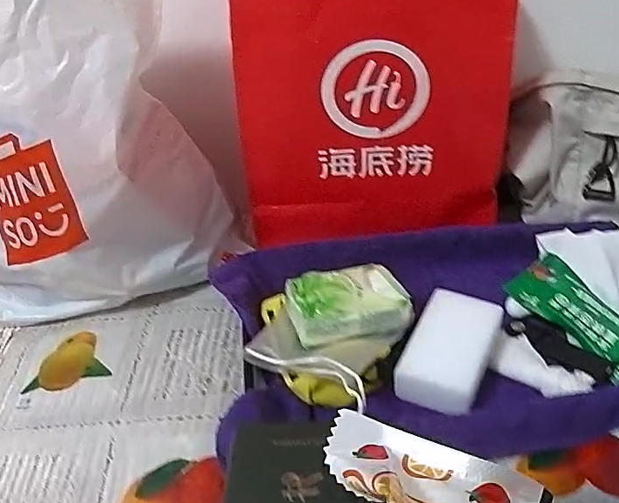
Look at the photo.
Looking at this photo, what's the depth of the green tissue pack at (x=346, y=306) in inches?
13.3 inches
Say which is more distant from the camera: the red paper bag at (x=375, y=92) or the purple towel at (x=462, y=423).
The red paper bag
Tell me which of the white Miniso plastic bag at (x=60, y=145) and pixel (x=427, y=67) sits nearer to the lens.
The white Miniso plastic bag at (x=60, y=145)
Can you tell how far the green sachet at (x=584, y=314) is from the camera in inches?
14.2 inches
The white sponge at (x=449, y=346) is less than 5 inches from camera, true? Yes or no?
No
